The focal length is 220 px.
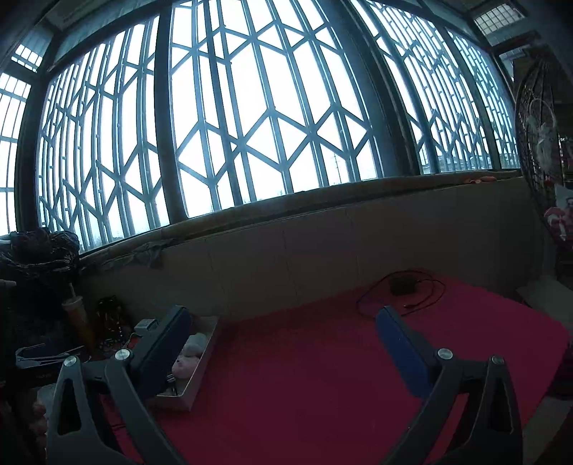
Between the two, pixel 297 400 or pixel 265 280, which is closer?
pixel 297 400

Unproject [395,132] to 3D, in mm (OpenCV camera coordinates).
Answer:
(448, -444, 724)

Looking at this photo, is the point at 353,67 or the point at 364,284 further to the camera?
the point at 353,67

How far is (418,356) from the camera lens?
64 mm

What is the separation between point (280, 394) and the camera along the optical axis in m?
0.305

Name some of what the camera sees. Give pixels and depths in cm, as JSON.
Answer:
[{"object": "tray", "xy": [201, 365], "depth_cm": 37.0}]

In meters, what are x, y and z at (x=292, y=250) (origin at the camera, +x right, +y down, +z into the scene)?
(0.024, 0.022, 0.599)

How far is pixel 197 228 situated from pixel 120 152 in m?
0.563

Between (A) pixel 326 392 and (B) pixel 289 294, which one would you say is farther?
(B) pixel 289 294

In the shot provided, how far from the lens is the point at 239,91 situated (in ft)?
2.332

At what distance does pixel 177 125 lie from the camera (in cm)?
68.3

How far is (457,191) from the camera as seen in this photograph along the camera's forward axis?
0.661m

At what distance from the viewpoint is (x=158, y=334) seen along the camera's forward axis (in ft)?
0.266

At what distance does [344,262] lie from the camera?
24.55 inches

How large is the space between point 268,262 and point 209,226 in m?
0.192

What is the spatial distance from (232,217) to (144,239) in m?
0.276

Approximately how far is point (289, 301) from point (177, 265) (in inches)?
13.15

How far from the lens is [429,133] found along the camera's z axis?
0.779 meters
